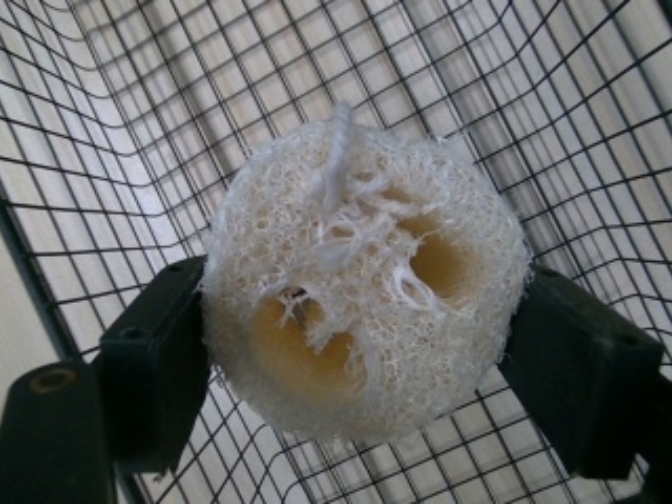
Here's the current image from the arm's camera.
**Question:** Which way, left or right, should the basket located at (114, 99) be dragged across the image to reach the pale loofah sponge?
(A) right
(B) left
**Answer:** A

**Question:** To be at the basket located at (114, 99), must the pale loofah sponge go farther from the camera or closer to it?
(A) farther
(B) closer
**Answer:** A

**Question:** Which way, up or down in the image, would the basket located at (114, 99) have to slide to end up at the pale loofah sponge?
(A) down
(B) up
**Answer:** A

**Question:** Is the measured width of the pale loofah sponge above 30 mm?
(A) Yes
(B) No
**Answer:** A

